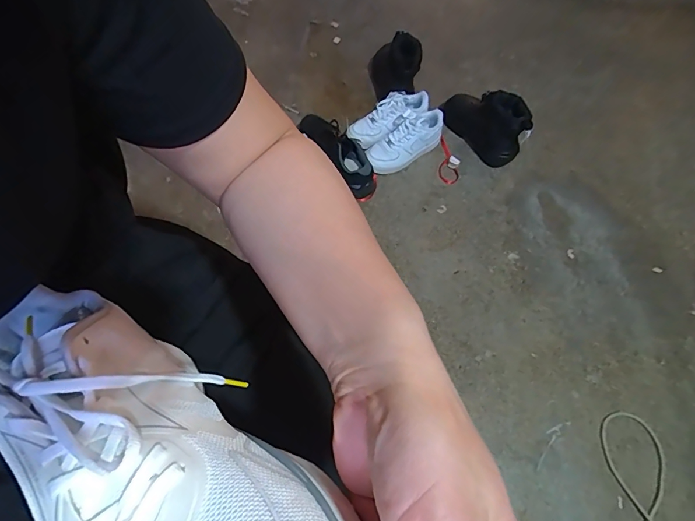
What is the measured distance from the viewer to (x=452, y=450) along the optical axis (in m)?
0.144

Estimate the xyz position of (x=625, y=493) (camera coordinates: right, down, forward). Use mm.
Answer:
(581, 487, 844)

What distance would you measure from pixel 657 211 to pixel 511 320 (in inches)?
24.90

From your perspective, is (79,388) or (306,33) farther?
(306,33)

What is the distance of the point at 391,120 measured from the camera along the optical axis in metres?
1.157

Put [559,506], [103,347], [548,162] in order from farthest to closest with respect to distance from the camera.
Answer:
[548,162] → [559,506] → [103,347]

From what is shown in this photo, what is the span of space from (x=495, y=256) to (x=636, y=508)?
0.617m

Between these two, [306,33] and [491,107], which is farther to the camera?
[306,33]

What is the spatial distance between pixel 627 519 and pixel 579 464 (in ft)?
0.411

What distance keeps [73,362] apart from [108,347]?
2.1cm

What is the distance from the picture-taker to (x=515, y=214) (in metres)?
1.150

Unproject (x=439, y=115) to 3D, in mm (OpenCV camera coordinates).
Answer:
(265, -415, 1155)

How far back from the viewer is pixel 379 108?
1.179 metres

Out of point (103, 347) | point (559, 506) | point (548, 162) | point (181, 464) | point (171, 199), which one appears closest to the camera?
point (181, 464)

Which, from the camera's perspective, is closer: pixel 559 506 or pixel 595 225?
pixel 559 506

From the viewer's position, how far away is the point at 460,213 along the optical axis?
1148mm

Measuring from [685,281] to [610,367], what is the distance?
14.36 inches

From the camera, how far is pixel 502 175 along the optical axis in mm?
1218

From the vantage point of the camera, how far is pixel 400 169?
1.174m

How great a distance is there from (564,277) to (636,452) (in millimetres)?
434

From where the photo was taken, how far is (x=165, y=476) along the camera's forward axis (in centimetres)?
16.7

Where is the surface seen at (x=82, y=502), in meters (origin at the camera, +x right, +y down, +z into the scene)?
(-0.110, 0.100, 0.167)

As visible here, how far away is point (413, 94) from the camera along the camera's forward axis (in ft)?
3.901
